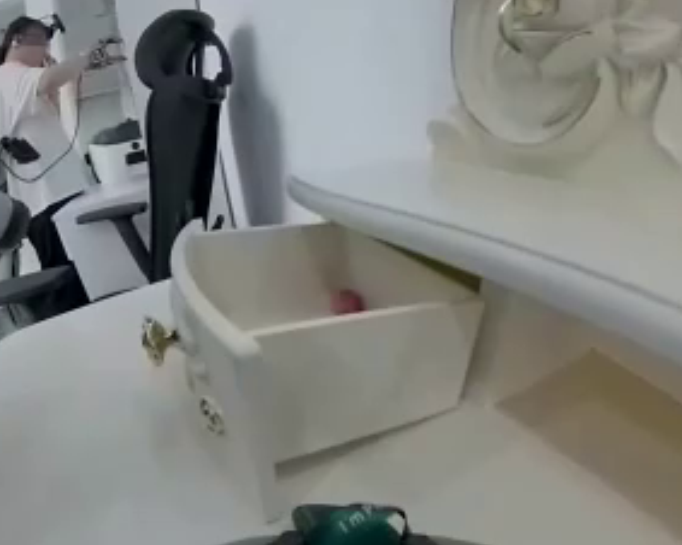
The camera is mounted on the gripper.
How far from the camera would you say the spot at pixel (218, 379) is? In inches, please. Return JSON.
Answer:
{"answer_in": 4.1}
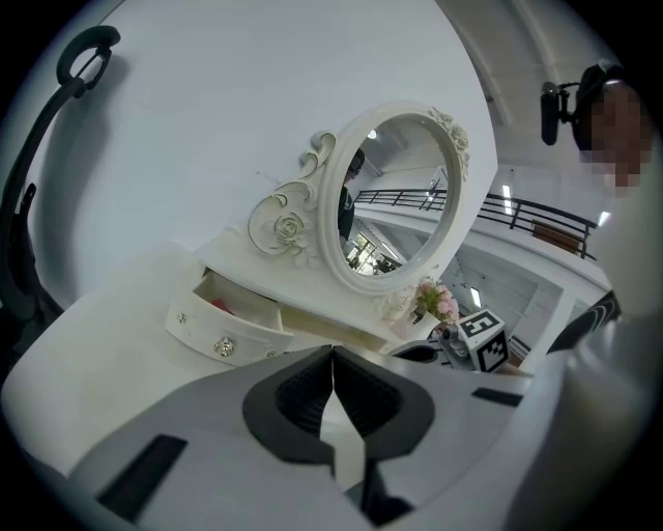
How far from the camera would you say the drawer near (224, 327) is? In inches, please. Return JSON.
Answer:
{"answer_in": 6.4}
